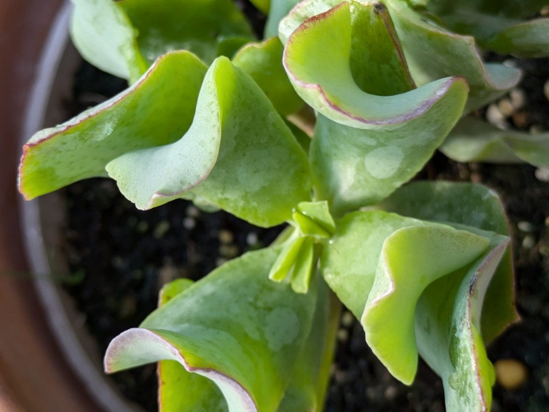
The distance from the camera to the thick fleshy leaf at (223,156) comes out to 136 mm.
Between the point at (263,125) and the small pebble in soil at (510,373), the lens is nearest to the point at (263,125).
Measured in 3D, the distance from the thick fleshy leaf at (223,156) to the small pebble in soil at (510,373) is 91 mm.
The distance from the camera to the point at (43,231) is 204 mm.
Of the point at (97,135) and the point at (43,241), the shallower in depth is the point at (97,135).
